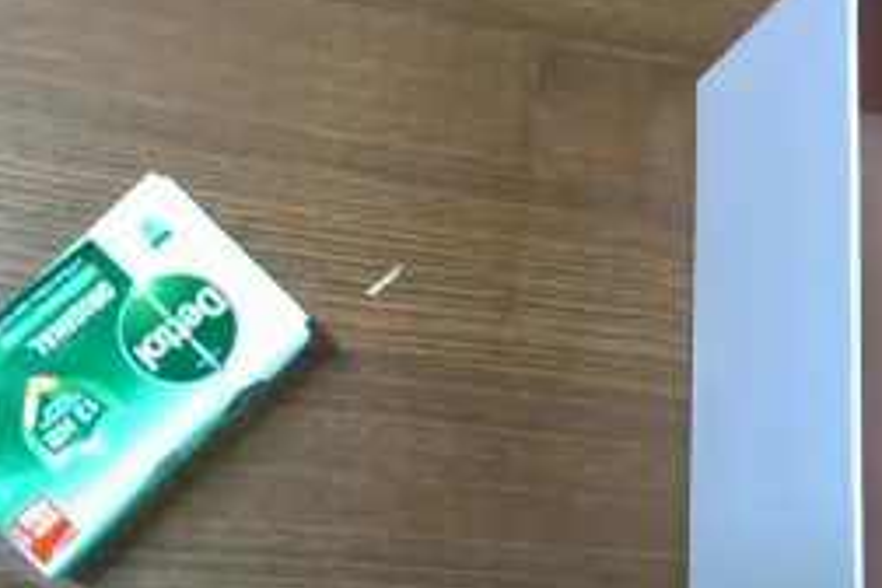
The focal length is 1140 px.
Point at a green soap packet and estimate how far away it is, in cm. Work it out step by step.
Pixel: (57, 414)
Endpoints: (25, 292), (184, 460)
Span in the image = sqrt((184 - 25)**2 + (460 - 292)**2) = 231 px
Actual span ~ 5.4 cm
Distance from the camera = focal length * actual span / span in the image = 1140 * 5.4 / 231 = 26.6 cm
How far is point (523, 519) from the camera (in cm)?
31.4
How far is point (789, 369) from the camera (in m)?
0.27
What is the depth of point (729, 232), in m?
0.32
